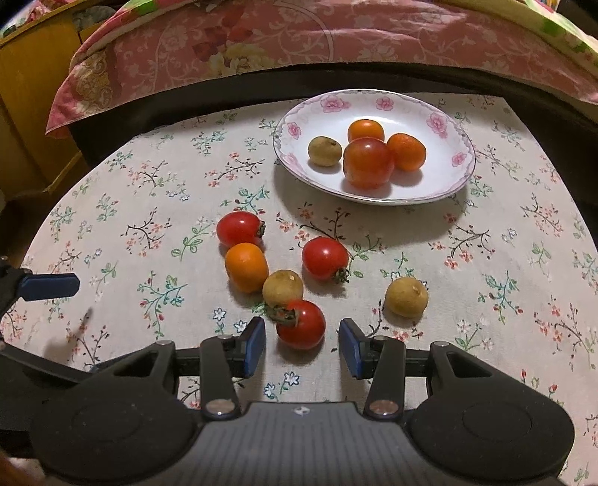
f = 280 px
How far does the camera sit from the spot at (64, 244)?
The spot at (64, 244) sits about 9.1 in away.
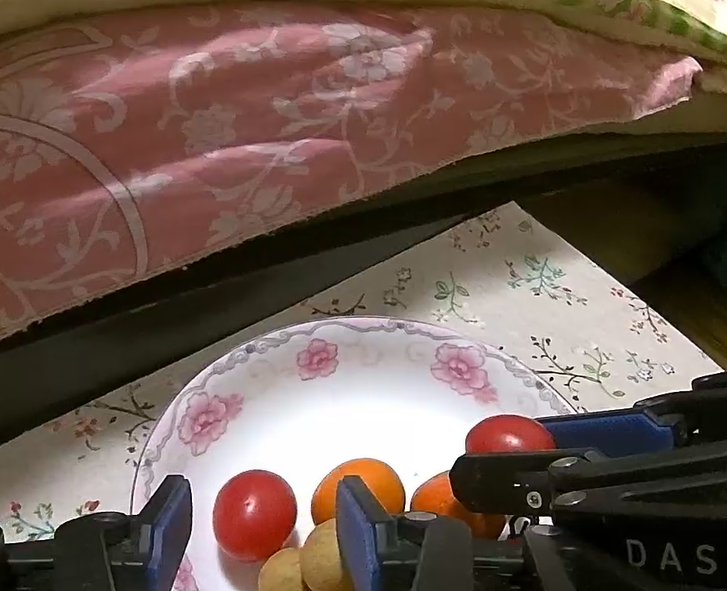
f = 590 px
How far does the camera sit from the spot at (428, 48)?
The spot at (428, 48) sits about 11.2 in away.
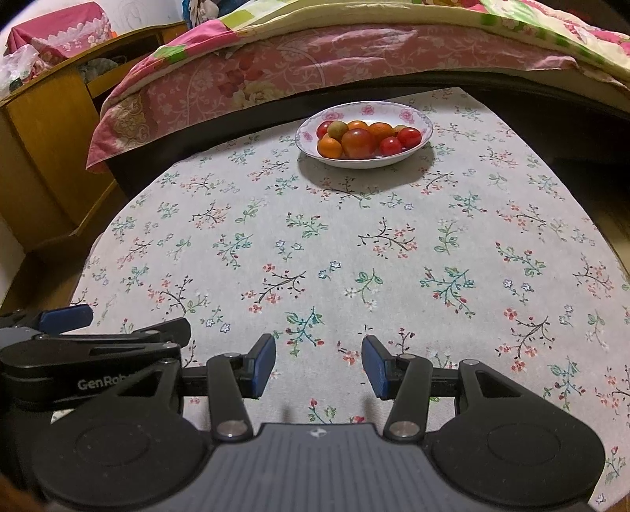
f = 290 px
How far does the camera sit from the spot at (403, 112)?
The spot at (403, 112) sits about 14.6 in away.
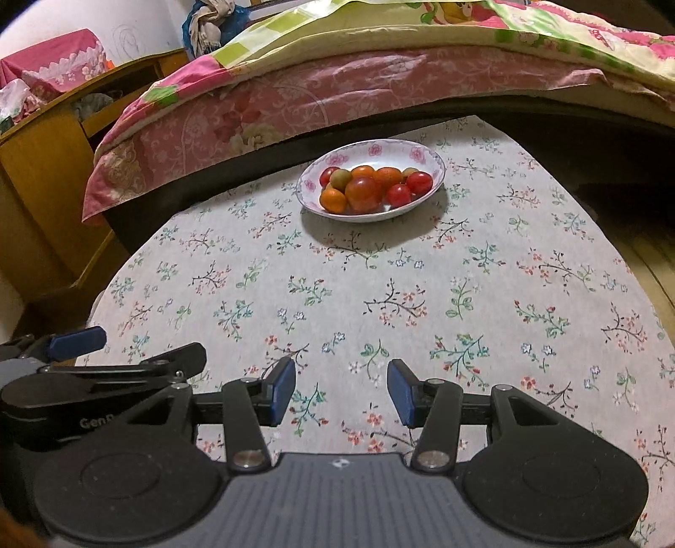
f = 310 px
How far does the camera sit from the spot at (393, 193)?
The spot at (393, 193) sits about 12.8 in away.
